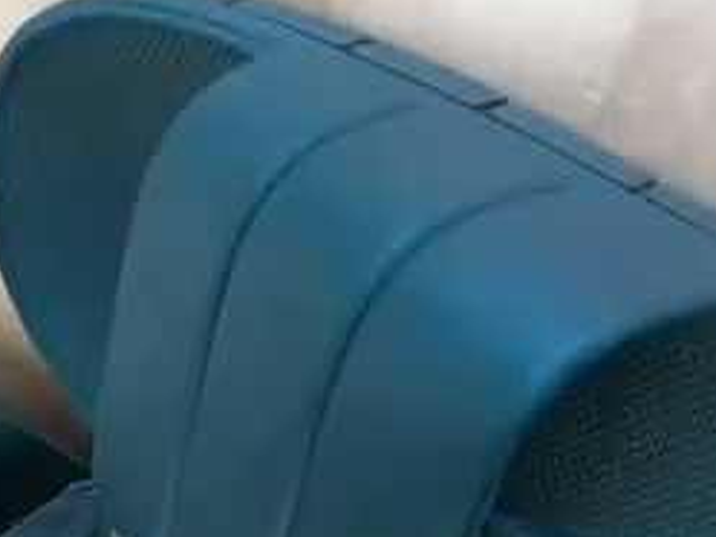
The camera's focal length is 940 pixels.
Operator: depth of the surface at (47, 512)
Robot: 8.4 centimeters
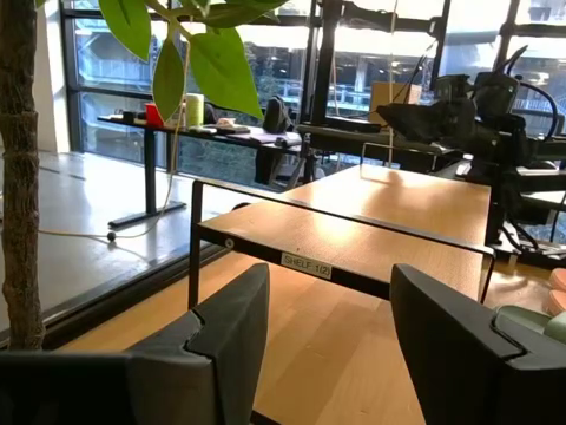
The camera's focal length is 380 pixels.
Operator: depth of the surface at (419, 163)
Robot: 111.9 centimeters
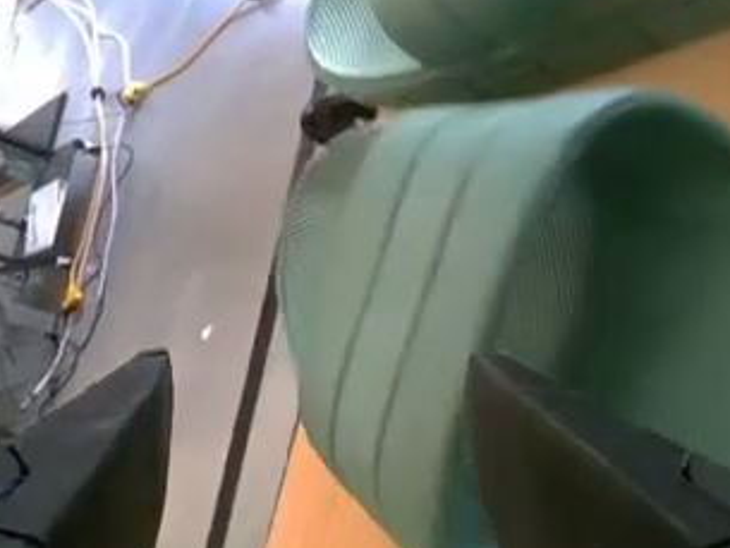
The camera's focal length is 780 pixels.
Operator: depth of the surface at (257, 341)
Robot: 206.6 centimeters
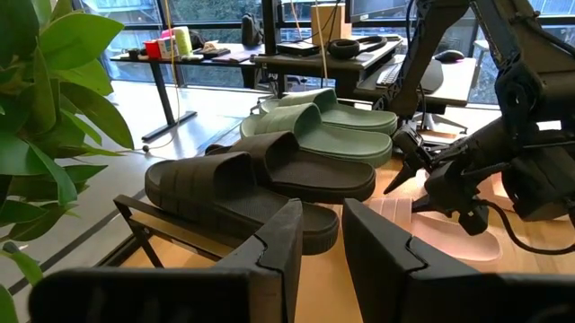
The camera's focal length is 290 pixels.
Operator: depth of the surface at (129, 174)
Robot: 236.0 centimeters
